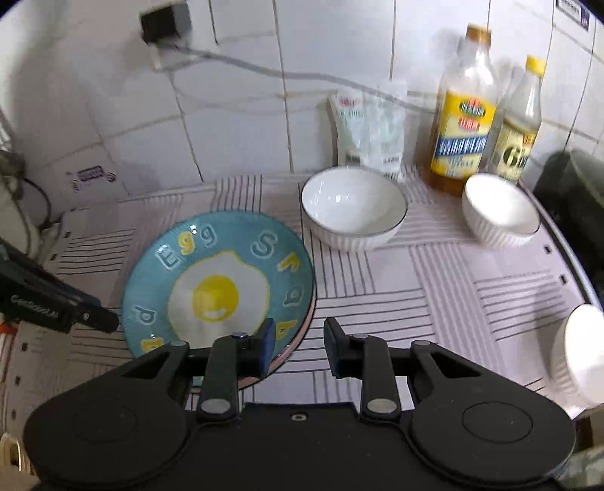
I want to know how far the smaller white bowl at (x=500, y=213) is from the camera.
32.8cm

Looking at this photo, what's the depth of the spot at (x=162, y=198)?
42.3cm

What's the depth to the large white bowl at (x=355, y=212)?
34.9cm

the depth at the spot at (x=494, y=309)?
26.8cm

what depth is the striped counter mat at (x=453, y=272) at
30.4cm

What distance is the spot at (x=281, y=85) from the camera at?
32.9cm

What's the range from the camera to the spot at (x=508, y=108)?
28.8cm

